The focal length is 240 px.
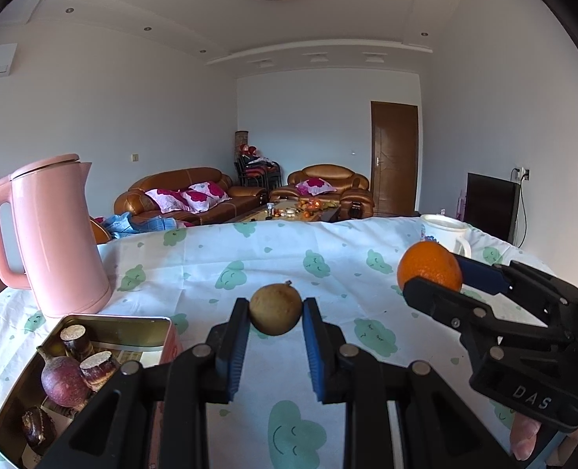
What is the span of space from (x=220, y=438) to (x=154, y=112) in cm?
338.7

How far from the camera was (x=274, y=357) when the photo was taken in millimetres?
216

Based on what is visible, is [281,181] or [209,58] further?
[281,181]

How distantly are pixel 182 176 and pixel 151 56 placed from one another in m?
1.828

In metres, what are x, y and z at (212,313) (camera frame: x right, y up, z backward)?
(-0.096, -0.100, -0.282)

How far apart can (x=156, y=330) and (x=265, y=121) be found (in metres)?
4.683

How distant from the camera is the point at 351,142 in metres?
3.986

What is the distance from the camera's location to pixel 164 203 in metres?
2.177

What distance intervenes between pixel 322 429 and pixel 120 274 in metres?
0.389

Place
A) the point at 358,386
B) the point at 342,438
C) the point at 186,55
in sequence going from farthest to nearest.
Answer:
the point at 186,55 → the point at 342,438 → the point at 358,386

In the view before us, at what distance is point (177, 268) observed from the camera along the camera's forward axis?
1.200ft

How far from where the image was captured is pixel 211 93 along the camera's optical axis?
353.4cm

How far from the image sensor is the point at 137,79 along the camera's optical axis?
2069 mm

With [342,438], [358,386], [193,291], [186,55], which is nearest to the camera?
[358,386]

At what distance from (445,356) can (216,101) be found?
4560 millimetres

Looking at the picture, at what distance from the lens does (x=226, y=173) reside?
166.30 inches

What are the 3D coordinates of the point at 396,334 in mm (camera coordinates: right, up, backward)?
(125, -114, -240)

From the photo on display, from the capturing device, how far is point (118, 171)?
7.009ft

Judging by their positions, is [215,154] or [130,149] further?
[215,154]

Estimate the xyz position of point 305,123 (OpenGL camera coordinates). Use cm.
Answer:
(32.9, 205.3, -408.6)

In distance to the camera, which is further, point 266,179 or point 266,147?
point 266,147

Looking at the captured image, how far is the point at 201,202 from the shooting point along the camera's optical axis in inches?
101.74

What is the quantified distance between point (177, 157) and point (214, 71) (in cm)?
191.5
